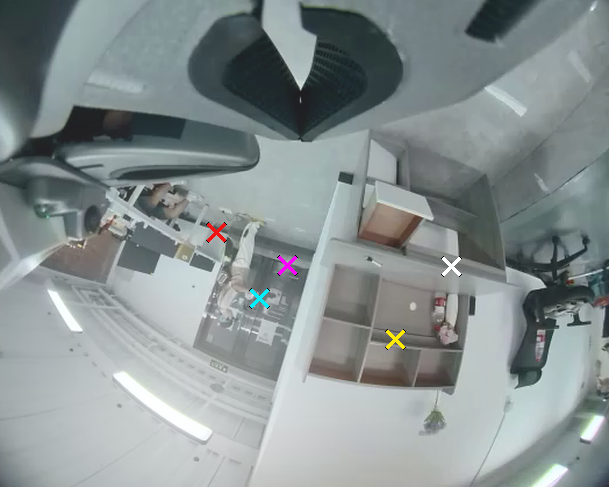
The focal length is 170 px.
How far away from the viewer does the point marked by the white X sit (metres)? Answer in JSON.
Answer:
{"result_m": 0.60}
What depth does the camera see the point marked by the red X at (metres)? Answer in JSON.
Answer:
{"result_m": 4.02}
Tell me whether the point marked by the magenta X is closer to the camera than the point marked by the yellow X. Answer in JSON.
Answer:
{"result": false}
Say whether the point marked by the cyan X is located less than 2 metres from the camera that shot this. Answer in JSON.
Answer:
{"result": false}
